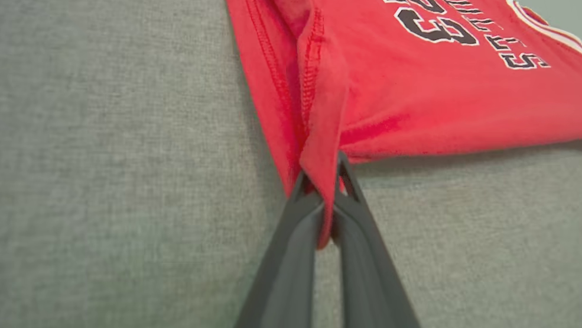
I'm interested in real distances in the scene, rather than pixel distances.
[request] I want to know how far pixel 381,209 is from pixel 25,223. Tell me briefly.
[reply] Best guess: 5.0 inches.
[request] Give the depth of pixel 88,224 relative to the camera. Tell me briefly.
[reply] Around 3.8 inches.
[request] Now find how far pixel 88,224 is from pixel 428,63. Answer in a sentence.
[reply] They're about 7.9 inches apart.
[request] Could you estimate how far pixel 428,63 is from the camera? Tell me briefly.
[reply] Close to 7.3 inches.
[request] Pixel 381,209 is it farther from camera than pixel 210,208? (yes/no)
[reply] Yes
